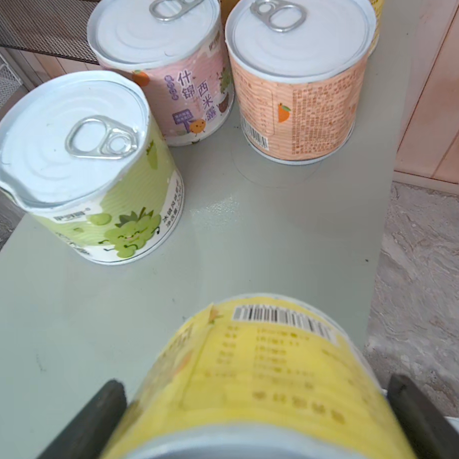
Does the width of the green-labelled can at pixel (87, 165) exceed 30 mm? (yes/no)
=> yes
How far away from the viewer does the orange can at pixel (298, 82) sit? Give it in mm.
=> It's about 155 mm away.
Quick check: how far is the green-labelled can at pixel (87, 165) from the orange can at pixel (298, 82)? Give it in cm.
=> I'd say 10.0 cm.
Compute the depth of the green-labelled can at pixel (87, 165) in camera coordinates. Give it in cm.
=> 14.7 cm or so.
